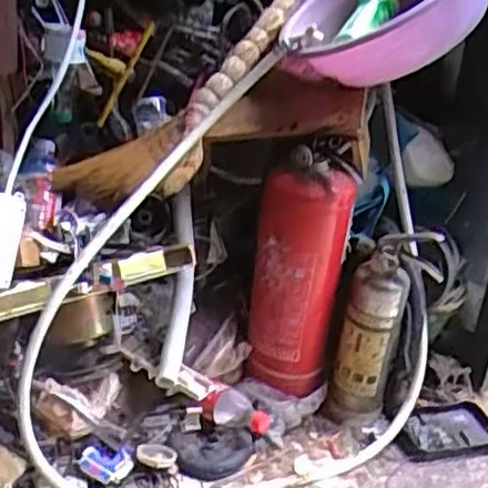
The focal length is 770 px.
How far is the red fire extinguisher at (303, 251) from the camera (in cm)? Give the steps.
Opposite edges: (324, 139), (278, 390)
Real size ≈ 43.3 cm
Apparent size = √((324 − 278)² + (390 − 139)²) = 255 px
Depth = focal length × real size ÷ apparent size = 770 × 43.3 ÷ 255 = 130.7 cm
